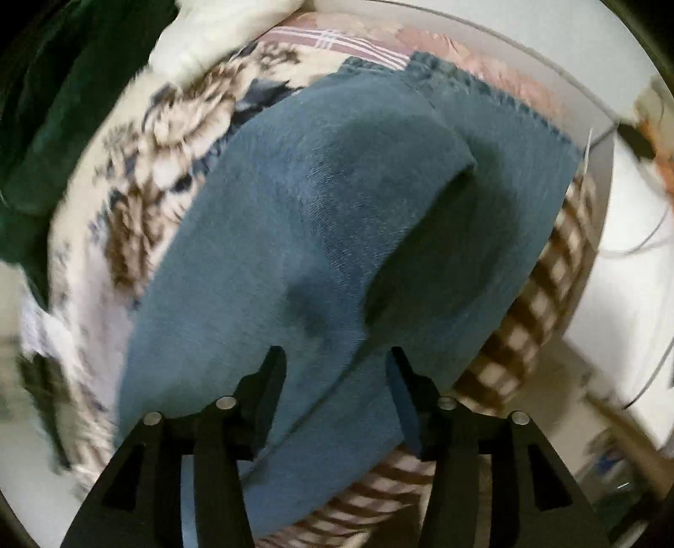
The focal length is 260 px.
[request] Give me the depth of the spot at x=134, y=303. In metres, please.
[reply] The spot at x=134, y=303 sits about 0.235 m away.
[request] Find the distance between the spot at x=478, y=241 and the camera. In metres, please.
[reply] Roughly 0.144 m from the viewpoint.
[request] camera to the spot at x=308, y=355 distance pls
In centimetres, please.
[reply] That's 16.3 cm.
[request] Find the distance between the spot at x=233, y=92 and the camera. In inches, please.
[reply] The spot at x=233, y=92 sits about 7.6 in away.
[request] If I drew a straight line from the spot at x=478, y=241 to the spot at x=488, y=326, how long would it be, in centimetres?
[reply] They're about 5.4 cm apart.
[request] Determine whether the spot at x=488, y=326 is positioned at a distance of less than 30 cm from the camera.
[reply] Yes
